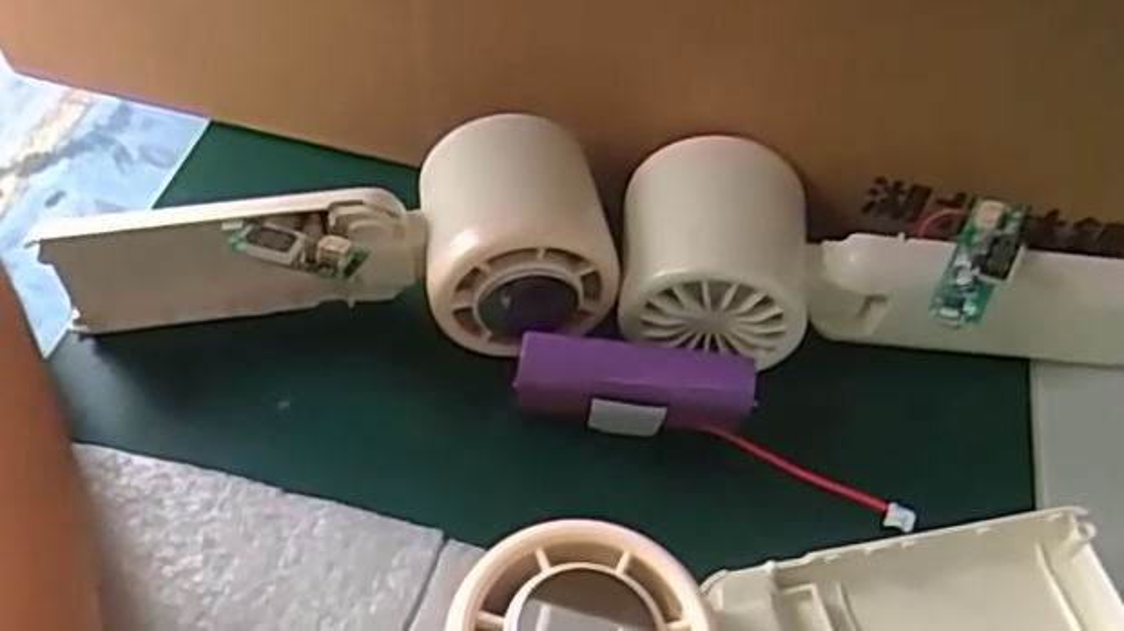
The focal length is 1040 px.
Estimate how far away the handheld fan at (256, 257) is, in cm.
31.1
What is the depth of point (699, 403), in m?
0.29
